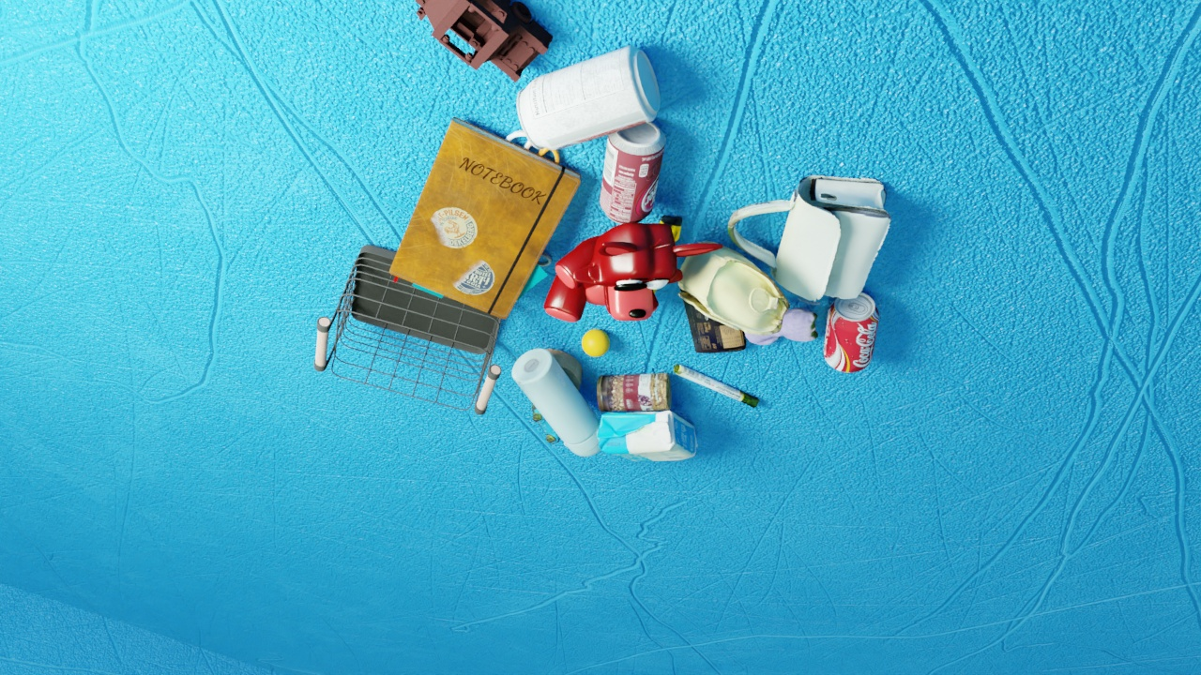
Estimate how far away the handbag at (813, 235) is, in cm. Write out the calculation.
Edges: (728, 227), (889, 227)
Real size ≈ 19.1 cm
Apparent size = 889 - 728 = 161 px
Focal length ≈ 860 px
Distance = focal length · real size / apparent size = 860 · 19.1 / 161 = 102.0 cm
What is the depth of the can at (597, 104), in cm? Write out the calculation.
Edges: (518, 119), (655, 78)
Real size ≈ 15.0 cm
Apparent size = √((655 - 518)² + (119 - 78)²) = 143 px
Distance = focal length · real size / apparent size = 860 · 15.0 / 143 = 90.2 cm
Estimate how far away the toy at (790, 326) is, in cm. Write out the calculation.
Edges: (745, 334), (815, 328)
Real size ≈ 9.6 cm
Apparent size = √((815 - 745)² + (334 - 328)²) = 70 px
Distance = focal length · real size / apparent size = 860 · 9.6 / 70 = 117.9 cm
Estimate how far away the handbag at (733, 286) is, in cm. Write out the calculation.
Edges: (681, 264), (784, 315)
Real size ≈ 14.0 cm
Apparent size = √((784 - 681)² + (315 - 264)²) = 115 px
Distance = focal length · real size / apparent size = 860 · 14.0 / 115 = 104.7 cm
